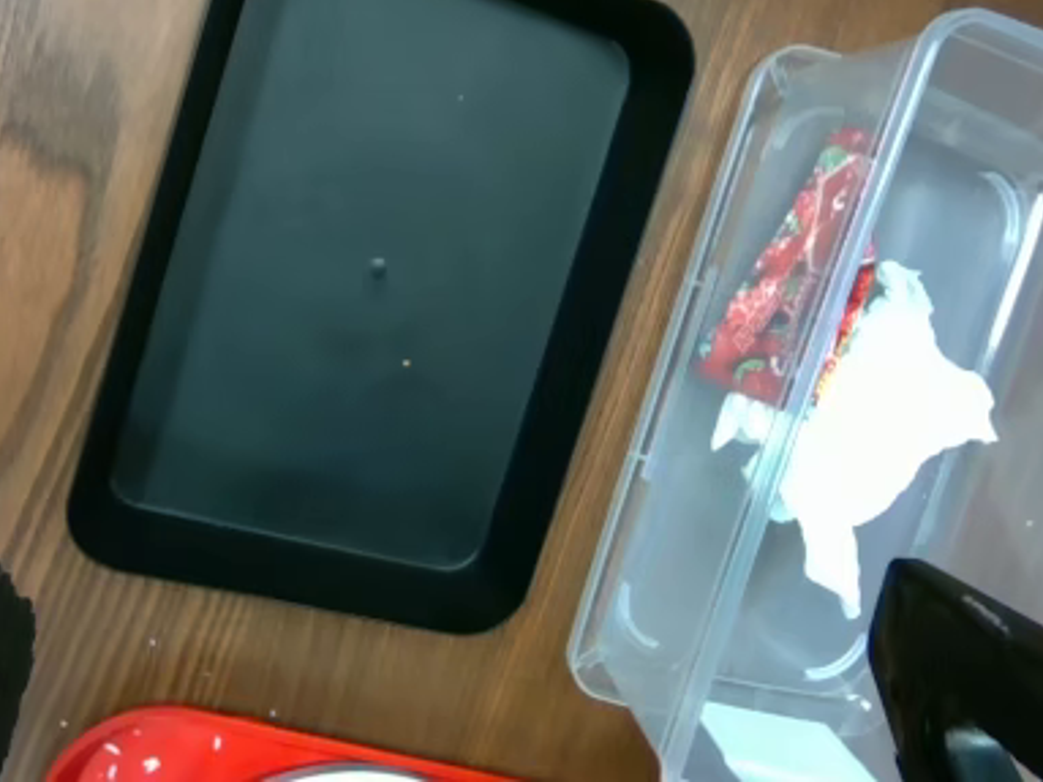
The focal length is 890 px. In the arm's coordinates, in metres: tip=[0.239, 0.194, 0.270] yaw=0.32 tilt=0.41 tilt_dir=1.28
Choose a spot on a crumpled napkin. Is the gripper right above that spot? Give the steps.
Crumpled napkin: at (886, 415)
Going straight down, the gripper lands at: (284, 291)
Gap right in the image ≈ 0.275 m
Gap up in the image ≈ -0.061 m
Image right, in the arm's axes = (cos(yaw), sin(yaw)) = (cos(0.32), sin(0.32)) = (0.949, 0.315)
Image up, in the arm's axes = (-sin(yaw), cos(yaw)) = (-0.315, 0.949)
Move = gap right × image right + gap up × image up = 0.275 × (0.949, 0.315) + (-0.061) × (-0.315, 0.949) = (0.280, 0.029) m
New position = tip + move = (0.239, 0.194) + (0.280, 0.029) = (0.519, 0.223) m
Length of the move = √(0.280² + 0.029²) = 0.281 m
Lined up (within 0.02 m)? 0.281 ≥ 0.02, so no
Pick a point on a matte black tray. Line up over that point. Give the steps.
Matte black tray: at (371, 265)
Going straight down, the gripper lands at: (284, 291)
Gap right in the image ≈ 0.037 m
Gap up in the image ≈ 0.011 m
Image right, in the arm's axes = (cos(yaw), sin(yaw)) = (cos(0.32), sin(0.32)) = (0.949, 0.315)
Image up, in the arm's axes = (-sin(yaw), cos(yaw)) = (-0.315, 0.949)
Move = gap right × image right + gap up × image up = 0.037 × (0.949, 0.315) + 0.011 × (-0.315, 0.949) = (0.032, 0.022) m
New position = tip + move = (0.239, 0.194) + (0.032, 0.022) = (0.271, 0.216) m
Length of the move = √(0.032² + 0.022²) = 0.039 m
Lined up to begin with (within 0.02 m)? 0.039 ≥ 0.02, so no
